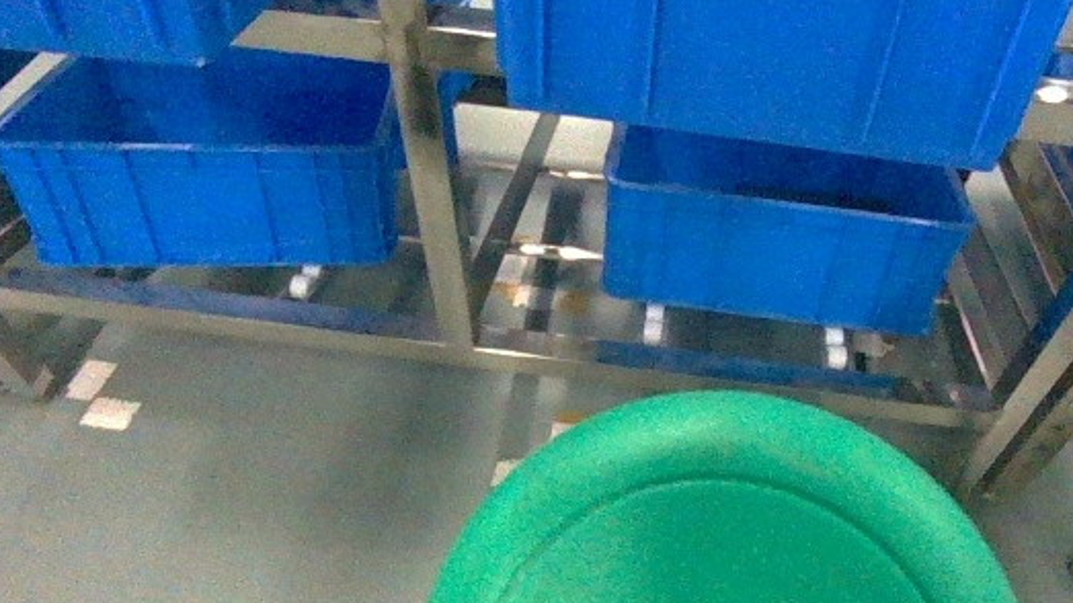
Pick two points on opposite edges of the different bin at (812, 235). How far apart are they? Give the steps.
Physical size ≈ 40.7 cm
Endpoints: (608, 209), (954, 254)
Size in the image = sqrt((954 - 608)^2 + (254 - 209)^2) = 349 px
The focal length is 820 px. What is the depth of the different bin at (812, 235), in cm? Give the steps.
Depth = focal length * physical size / size in the image = 820 * 40.7 / 349 = 95.6 cm
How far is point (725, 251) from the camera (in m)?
0.98
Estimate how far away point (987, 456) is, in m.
1.03
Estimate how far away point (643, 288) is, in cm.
102.3
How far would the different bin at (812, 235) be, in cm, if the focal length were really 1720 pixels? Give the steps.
Depth = focal length * physical size / size in the image = 1720 * 40.7 / 349 = 200.6 cm
